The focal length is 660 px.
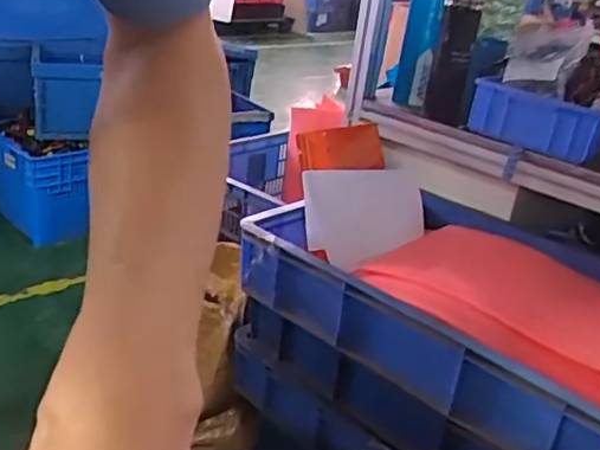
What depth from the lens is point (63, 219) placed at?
5.914 feet

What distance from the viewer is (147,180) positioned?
0.290m

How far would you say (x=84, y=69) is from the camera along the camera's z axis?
1.990 meters

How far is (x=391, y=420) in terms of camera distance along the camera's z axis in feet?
3.042

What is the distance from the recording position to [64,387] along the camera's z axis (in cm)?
21.6

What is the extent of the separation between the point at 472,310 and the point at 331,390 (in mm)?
242

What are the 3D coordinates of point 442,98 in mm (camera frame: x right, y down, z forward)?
(237, -212, 1126)

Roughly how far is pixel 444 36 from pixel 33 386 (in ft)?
4.292

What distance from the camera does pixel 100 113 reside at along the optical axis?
339 mm

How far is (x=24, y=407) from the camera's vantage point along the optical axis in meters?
1.627

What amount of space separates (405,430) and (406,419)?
0.075 feet

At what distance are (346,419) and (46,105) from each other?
1.427 meters

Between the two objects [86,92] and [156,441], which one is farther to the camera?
[86,92]

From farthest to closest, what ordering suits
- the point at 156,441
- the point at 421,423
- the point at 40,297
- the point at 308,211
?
the point at 40,297 > the point at 308,211 > the point at 421,423 > the point at 156,441

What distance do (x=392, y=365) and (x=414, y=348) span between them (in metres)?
0.038

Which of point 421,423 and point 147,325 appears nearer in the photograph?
point 147,325

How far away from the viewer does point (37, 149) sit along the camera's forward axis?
1976mm

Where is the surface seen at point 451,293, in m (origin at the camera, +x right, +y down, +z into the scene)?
(0.232, 0.105, 1.035)

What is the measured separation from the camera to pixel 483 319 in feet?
3.211

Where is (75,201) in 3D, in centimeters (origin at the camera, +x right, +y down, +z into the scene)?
(-64.1, -6.6, 184.0)

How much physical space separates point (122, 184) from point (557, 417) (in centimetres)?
59.6

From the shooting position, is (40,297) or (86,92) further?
(86,92)

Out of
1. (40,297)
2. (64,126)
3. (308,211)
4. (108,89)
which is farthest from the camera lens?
(64,126)
